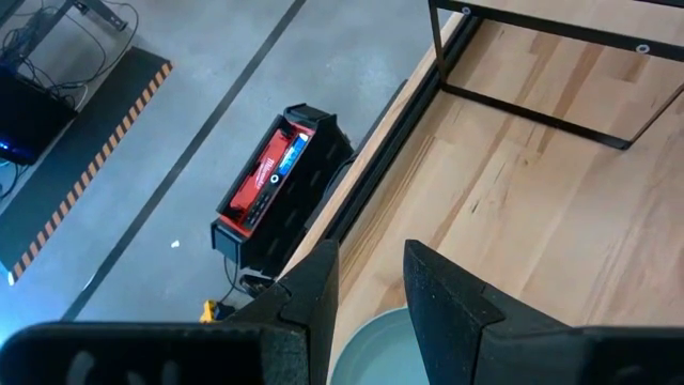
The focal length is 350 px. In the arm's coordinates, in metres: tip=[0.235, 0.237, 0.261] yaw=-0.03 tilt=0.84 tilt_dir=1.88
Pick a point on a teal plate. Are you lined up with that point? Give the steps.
Teal plate: pixel (381, 359)
Where the gripper would land if lowered straight down: (451, 320)
Gap right in the image ~ -0.073 m
Gap up in the image ~ -0.035 m
Image right, in the arm's axes = (cos(yaw), sin(yaw)) = (cos(-0.03), sin(-0.03)) = (1.000, -0.030)
Image up, in the arm's axes = (-sin(yaw), cos(yaw)) = (0.030, 1.000)
Move = gap right * image right + gap up * image up = -0.073 * (1.000, -0.030) + (-0.035) * (0.030, 1.000) = (-0.074, -0.033) m
Target = tip + move = (0.235, 0.237) + (-0.074, -0.033) = (0.161, 0.204) m
Distance to move = sqrt((-0.074)**2 + (-0.033)**2) = 0.081 m
Lined up (within 0.02 m)? 0.081 >= 0.02, so no
